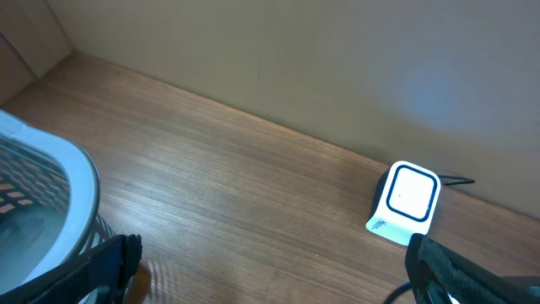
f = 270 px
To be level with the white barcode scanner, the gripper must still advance 0.319 m.
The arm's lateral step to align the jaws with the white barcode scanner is 0.235 m right.
